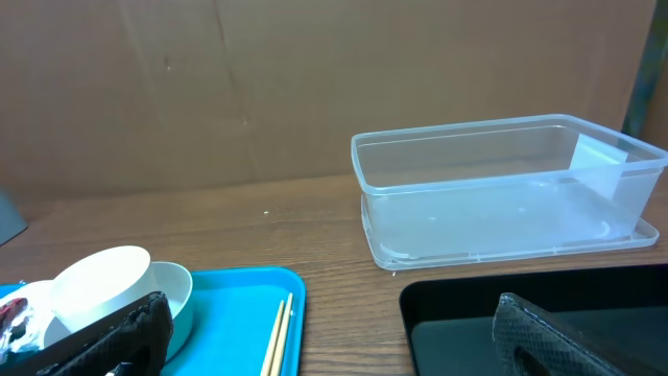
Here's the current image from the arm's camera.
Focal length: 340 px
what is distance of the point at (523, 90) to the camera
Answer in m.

Approximately 0.562 m.

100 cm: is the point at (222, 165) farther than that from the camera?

No.

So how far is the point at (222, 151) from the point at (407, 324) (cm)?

Best guess: 46.2 cm.

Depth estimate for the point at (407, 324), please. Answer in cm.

I'd say 30.2 cm.

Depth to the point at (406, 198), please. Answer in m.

About 0.339 m.

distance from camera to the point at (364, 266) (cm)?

Roughly 39.7 cm.

